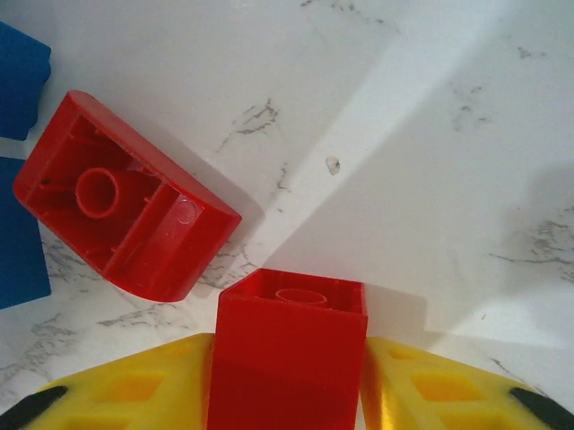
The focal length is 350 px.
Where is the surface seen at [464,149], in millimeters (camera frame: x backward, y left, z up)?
(-93, -47, 18)

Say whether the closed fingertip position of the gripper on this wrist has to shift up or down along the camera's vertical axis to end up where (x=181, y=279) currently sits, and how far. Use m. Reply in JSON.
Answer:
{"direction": "up", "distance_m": 0.019}

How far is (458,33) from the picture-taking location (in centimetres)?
9.3

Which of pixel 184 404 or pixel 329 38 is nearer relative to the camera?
pixel 184 404

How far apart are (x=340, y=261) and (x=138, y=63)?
0.088 meters

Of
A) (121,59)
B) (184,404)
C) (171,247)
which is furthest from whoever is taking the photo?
(121,59)

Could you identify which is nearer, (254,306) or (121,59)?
(254,306)

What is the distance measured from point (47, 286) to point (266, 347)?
0.089 metres

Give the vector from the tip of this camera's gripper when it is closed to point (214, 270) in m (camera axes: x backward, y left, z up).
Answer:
(-0.015, 0.023, 0.020)

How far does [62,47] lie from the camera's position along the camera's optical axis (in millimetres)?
117

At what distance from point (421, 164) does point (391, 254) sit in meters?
0.026

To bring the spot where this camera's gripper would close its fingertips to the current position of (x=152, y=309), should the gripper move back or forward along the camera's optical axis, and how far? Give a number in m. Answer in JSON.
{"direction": "forward", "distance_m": 0.020}

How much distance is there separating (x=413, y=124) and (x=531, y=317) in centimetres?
6.0

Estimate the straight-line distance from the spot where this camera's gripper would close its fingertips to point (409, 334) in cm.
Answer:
3.4

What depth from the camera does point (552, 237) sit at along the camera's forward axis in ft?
0.295

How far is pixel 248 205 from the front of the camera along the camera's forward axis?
0.106 m

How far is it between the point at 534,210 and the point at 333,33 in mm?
72

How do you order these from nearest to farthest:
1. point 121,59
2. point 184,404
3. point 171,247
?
point 184,404 → point 171,247 → point 121,59

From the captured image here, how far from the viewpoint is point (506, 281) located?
9.2cm

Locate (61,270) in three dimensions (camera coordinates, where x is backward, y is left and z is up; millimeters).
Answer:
(-119, 77, -18)

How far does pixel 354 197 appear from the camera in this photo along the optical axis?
100mm

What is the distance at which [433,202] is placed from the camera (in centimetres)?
9.5

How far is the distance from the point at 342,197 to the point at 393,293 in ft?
0.100

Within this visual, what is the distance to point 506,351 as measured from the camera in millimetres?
93

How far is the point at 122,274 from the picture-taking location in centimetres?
9.1

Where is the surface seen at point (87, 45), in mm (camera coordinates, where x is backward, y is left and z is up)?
(-115, 65, 57)
